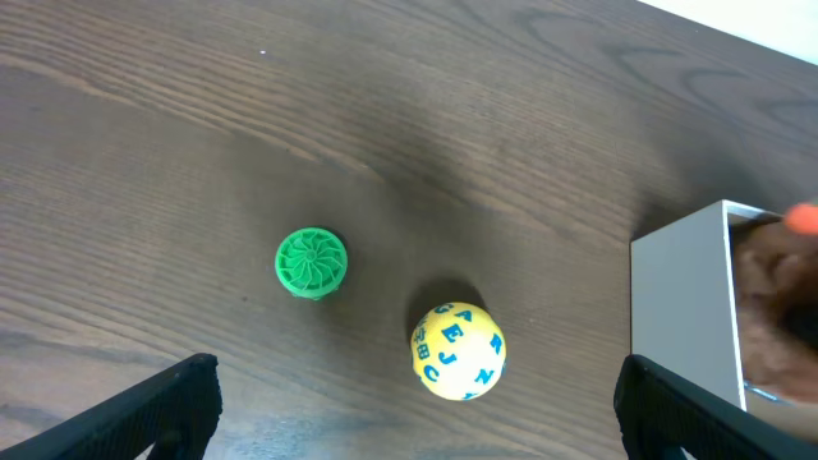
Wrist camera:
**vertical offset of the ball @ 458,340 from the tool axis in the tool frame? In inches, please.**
down by 4.2

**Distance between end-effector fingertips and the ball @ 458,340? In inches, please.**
6.9

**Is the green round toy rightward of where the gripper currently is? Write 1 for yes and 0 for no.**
0

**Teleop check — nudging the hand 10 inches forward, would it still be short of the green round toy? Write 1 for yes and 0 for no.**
0

